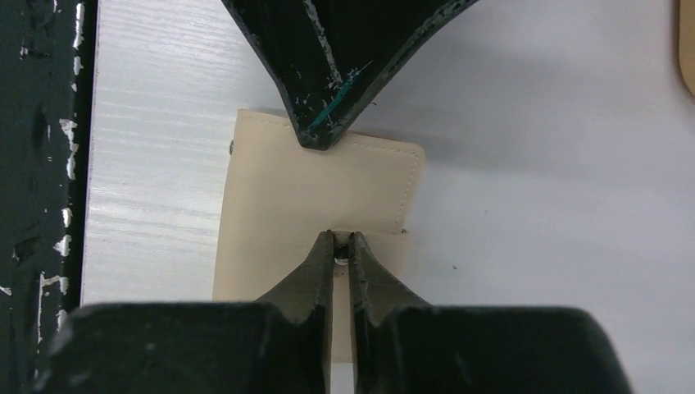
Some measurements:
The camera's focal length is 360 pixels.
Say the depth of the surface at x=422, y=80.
about 0.167m
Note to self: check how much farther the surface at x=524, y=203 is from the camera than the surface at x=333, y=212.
about 0.033m
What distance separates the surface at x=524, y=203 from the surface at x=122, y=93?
about 0.195m
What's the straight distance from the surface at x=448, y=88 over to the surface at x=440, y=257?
about 0.083m
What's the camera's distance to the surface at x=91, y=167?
about 0.147m
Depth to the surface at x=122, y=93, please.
about 0.146m
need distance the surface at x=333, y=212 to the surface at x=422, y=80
about 0.076m
